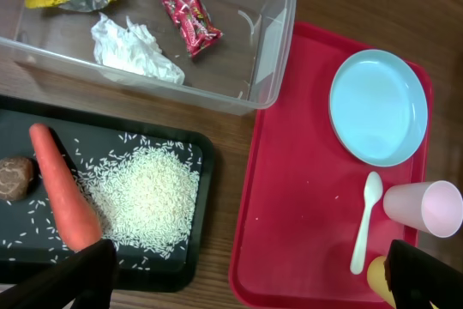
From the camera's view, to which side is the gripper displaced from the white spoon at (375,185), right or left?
left

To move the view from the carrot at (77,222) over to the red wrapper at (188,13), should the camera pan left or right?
right

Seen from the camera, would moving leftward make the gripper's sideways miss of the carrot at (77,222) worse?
no

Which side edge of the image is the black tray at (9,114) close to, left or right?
left

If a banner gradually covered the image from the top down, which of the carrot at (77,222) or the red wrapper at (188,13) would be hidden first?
the red wrapper

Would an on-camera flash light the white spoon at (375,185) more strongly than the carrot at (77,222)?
no

